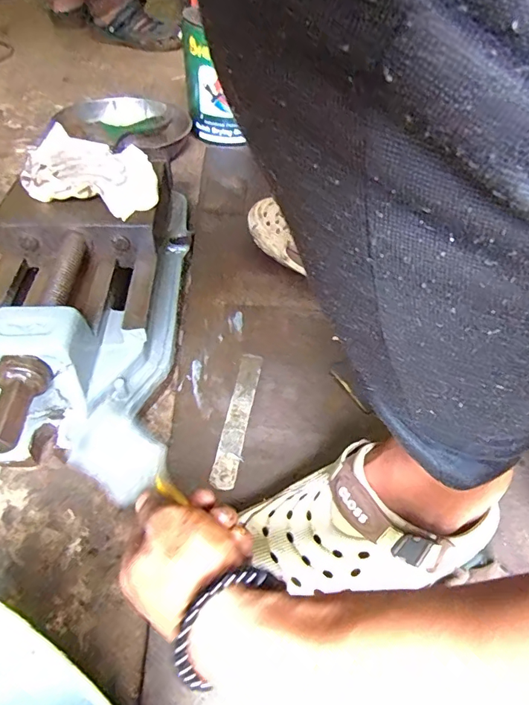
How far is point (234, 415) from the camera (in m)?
0.464
